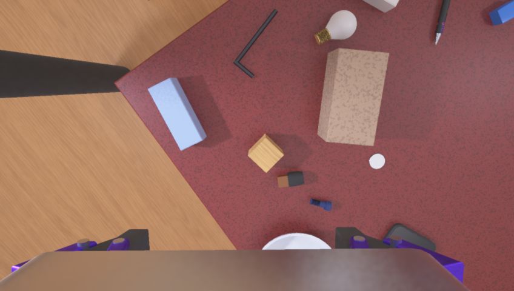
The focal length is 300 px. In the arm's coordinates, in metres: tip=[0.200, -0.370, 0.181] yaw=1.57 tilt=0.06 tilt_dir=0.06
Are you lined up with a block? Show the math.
Block: at (265, 153)
Where the gripper would land: (252, 145)
Error right in the image ≈ 0.016 m
Error up in the image ≈ -0.004 m
Image right, in the arm's axes = (cos(yaw), sin(yaw)) = (cos(1.57), sin(1.57)) = (0.001, 1.000)
Image up, in the arm's axes = (-sin(yaw), cos(yaw)) = (-1.000, 0.001)
Move = error right × image right + error up × image up = 0.016 × (0.001, 1.000) + (-0.004) × (-1.000, 0.001) = (0.004, 0.016) m
Target = tip + move = (0.200, -0.370) + (0.004, 0.016) = (0.204, -0.354) m
Length of the move = √(0.004² + 0.016²) = 0.016 m
Lined up (within 0.02 m)? 0.016 < 0.02, so yes
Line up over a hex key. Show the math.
Hex key: at (251, 42)
Where the gripper would land: (252, 145)
Error right in the image ≈ 0.002 m
Error up in the image ≈ 0.125 m
Image right, in the arm's axes = (cos(yaw), sin(yaw)) = (cos(1.57), sin(1.57)) = (0.001, 1.000)
Image up, in the arm's axes = (-sin(yaw), cos(yaw)) = (-1.000, 0.001)
Move = error right × image right + error up × image up = 0.002 × (0.001, 1.000) + 0.125 × (-1.000, 0.001) = (-0.125, 0.002) m
Target = tip + move = (0.200, -0.370) + (-0.125, 0.002) = (0.075, -0.368) m
Length of the move = √((-0.125)² + 0.002²) = 0.125 m
Lined up before moving (within 0.02 m)? 0.125 ≥ 0.02, so no
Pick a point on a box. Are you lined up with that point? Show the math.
Box: at (352, 96)
Where the gripper would land: (252, 145)
Error right in the image ≈ 0.108 m
Error up in the image ≈ 0.062 m
Image right, in the arm's axes = (cos(yaw), sin(yaw)) = (cos(1.57), sin(1.57)) = (0.001, 1.000)
Image up, in the arm's axes = (-sin(yaw), cos(yaw)) = (-1.000, 0.001)
Move = error right × image right + error up × image up = 0.108 × (0.001, 1.000) + 0.062 × (-1.000, 0.001) = (-0.062, 0.108) m
Target = tip + move = (0.200, -0.370) + (-0.062, 0.108) = (0.138, -0.262) m
Length of the move = √((-0.062)² + 0.108²) = 0.125 m
Lined up (within 0.02 m)? 0.125 ≥ 0.02, so no
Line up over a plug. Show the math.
Plug: at (291, 179)
Where the gripper would land: (252, 145)
Error right in the image ≈ 0.047 m
Error up in the image ≈ -0.042 m
Image right, in the arm's axes = (cos(yaw), sin(yaw)) = (cos(1.57), sin(1.57)) = (0.001, 1.000)
Image up, in the arm's axes = (-sin(yaw), cos(yaw)) = (-1.000, 0.001)
Move = error right × image right + error up × image up = 0.047 × (0.001, 1.000) + (-0.042) × (-1.000, 0.001) = (0.042, 0.047) m
Target = tip + move = (0.200, -0.370) + (0.042, 0.047) = (0.242, -0.323) m
Length of the move = √(0.042² + 0.047²) = 0.063 m
Lined up before moving (within 0.02 m)? 0.063 ≥ 0.02, so no
